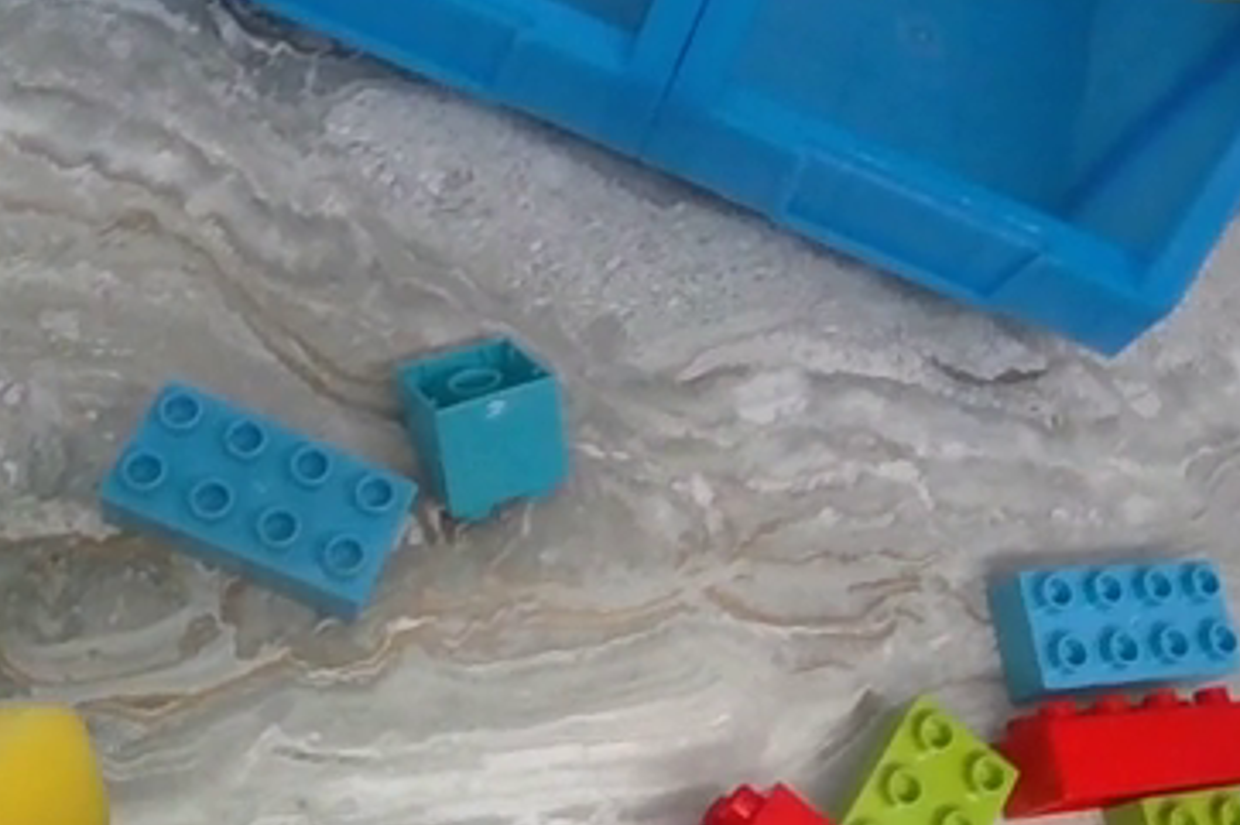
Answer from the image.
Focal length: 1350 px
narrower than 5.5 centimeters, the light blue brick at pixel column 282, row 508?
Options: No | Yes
Yes
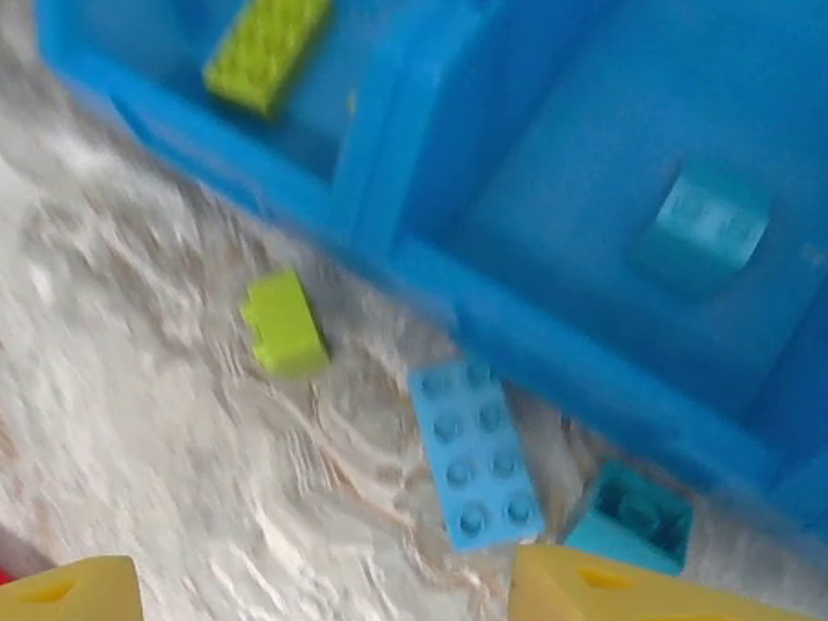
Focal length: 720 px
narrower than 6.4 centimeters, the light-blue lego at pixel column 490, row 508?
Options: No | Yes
Yes
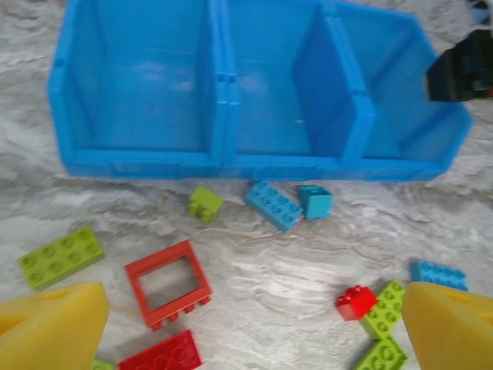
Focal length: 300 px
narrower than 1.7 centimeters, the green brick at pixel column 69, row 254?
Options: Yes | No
No
